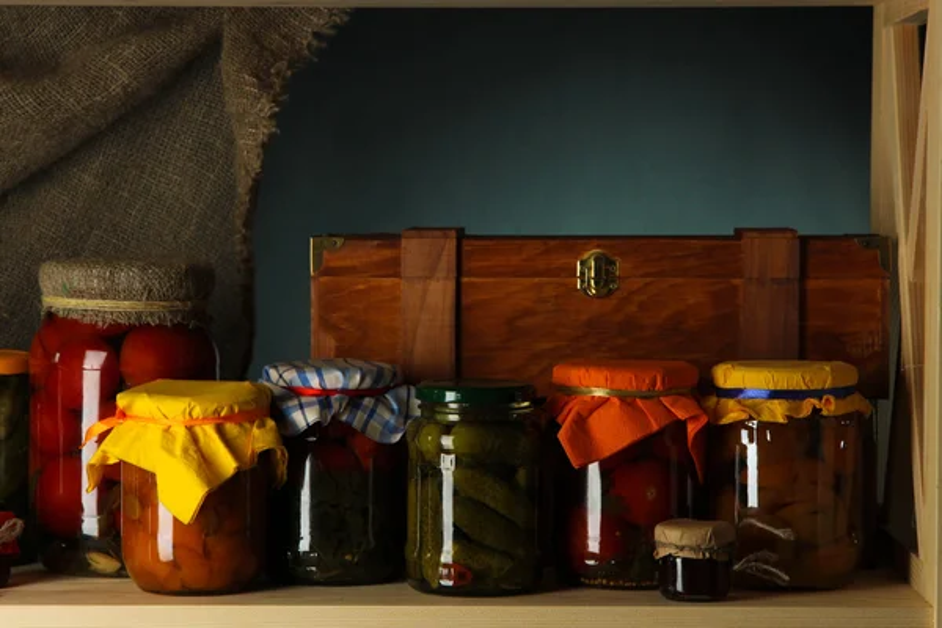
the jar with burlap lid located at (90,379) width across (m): 0.13
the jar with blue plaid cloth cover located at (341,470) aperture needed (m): 0.08
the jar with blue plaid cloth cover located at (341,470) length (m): 0.15
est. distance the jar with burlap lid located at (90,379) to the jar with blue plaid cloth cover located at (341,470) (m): 0.19
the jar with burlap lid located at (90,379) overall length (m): 0.22
